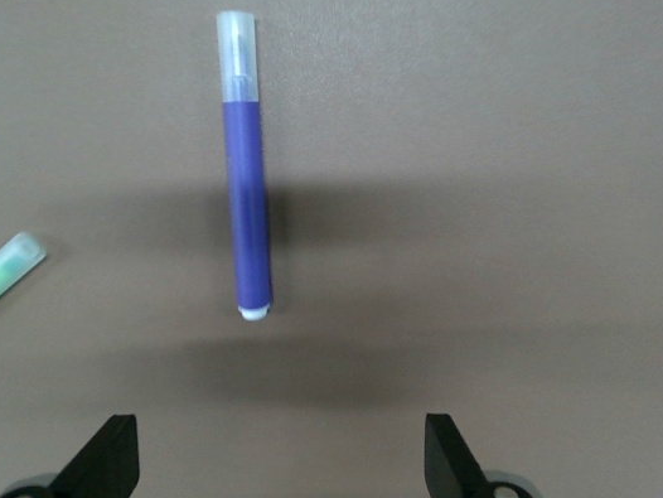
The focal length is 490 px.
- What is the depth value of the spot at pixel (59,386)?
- ~24.2 centimetres.
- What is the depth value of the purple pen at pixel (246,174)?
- ~20.9 centimetres.
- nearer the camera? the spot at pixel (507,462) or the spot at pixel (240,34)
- The spot at pixel (240,34).
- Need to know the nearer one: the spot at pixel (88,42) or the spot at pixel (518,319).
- The spot at pixel (88,42).
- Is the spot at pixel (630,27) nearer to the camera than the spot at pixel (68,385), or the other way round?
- The spot at pixel (630,27).
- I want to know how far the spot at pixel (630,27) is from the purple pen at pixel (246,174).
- ~17.1 centimetres.
